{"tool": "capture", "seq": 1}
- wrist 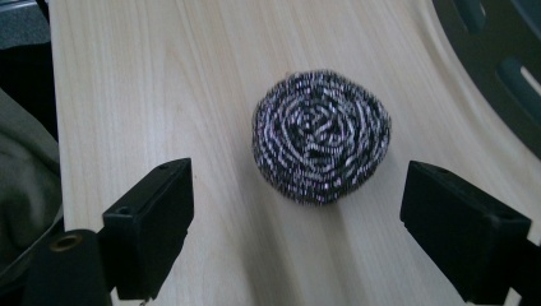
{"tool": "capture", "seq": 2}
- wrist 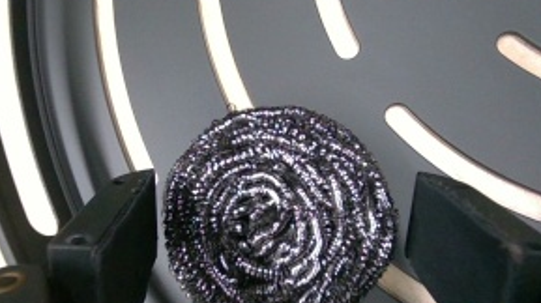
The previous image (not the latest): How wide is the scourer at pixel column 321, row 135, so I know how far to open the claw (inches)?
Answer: 2.1
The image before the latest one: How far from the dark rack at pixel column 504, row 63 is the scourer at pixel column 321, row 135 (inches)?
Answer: 4.3
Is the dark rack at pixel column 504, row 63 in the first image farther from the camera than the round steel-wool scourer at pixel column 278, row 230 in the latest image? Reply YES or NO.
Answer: YES.
